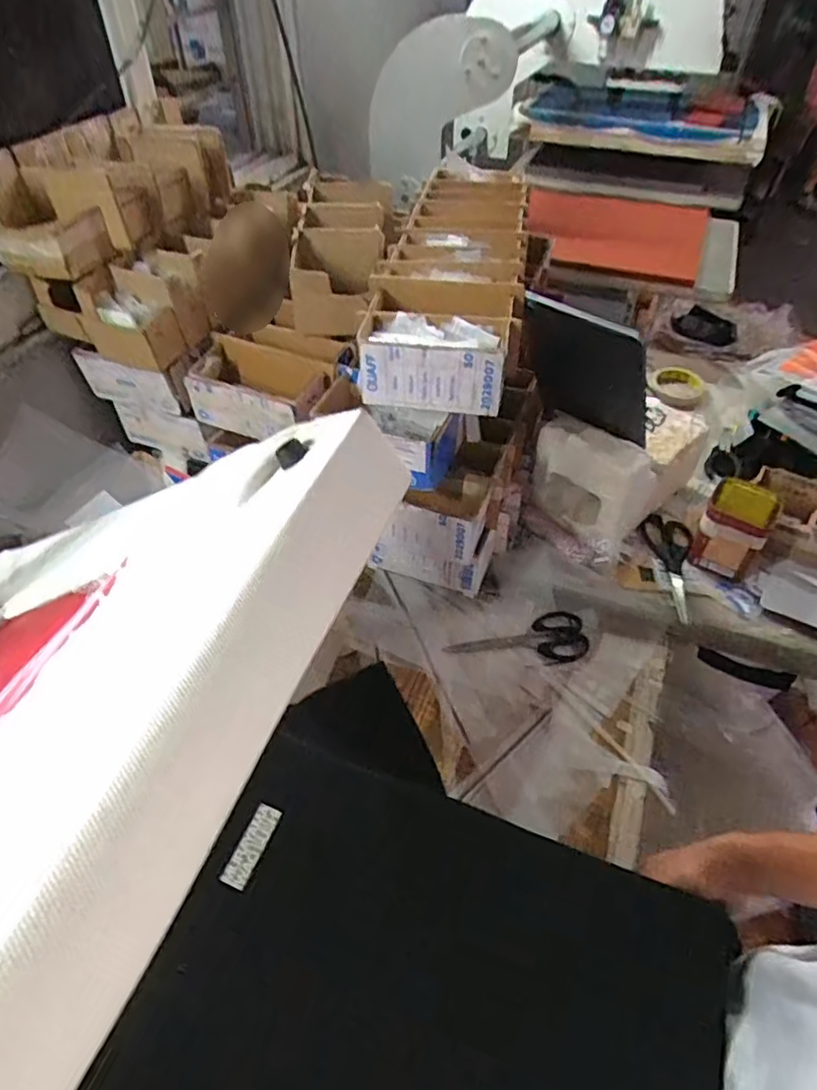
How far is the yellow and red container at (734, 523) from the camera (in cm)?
83.1
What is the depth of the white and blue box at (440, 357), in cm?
68.3
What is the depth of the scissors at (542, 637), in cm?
79.2
